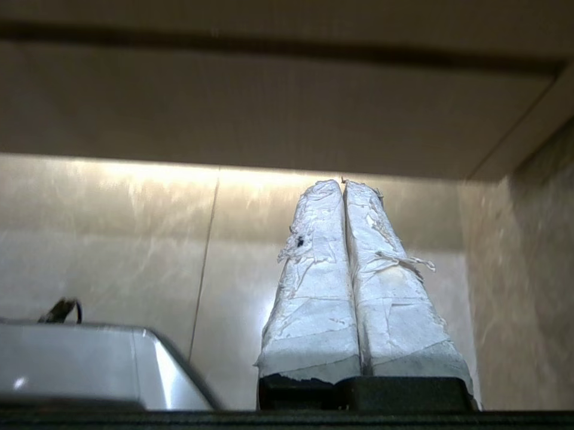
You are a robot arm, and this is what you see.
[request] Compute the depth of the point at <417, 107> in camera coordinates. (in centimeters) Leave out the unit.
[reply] 51.6
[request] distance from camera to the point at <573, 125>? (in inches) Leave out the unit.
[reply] 20.2
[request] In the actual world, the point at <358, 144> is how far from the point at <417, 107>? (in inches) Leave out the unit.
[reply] 4.8
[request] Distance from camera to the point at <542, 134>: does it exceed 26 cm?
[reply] yes
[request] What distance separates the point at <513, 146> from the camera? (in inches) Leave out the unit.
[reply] 22.7
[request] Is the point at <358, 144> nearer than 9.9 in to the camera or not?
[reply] no
